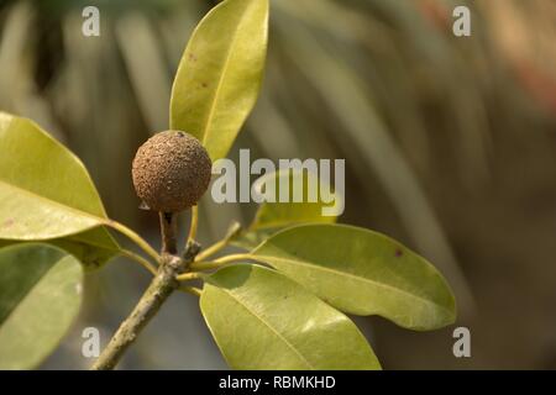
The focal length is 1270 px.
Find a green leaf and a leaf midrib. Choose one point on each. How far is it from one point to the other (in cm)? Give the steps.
Green leaf: at (361, 274), depth ~ 53.2 cm
Leaf midrib: at (355, 278), depth ~ 53.0 cm
Gap across the image ~ 0.3 cm
Depth gap = 53.2 - 53.0 = 0.2 cm
Straight-line distance = sqrt(gap across the image**2 + depth gap**2) = sqrt(0.3**2 + 0.2**2) = 0.4 cm
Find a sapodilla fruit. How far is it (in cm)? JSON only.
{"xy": [171, 172], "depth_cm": 48.0}
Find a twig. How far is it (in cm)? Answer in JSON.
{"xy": [150, 295], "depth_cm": 49.4}
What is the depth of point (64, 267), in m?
0.465
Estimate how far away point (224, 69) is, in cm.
54.6
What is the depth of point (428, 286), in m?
0.539
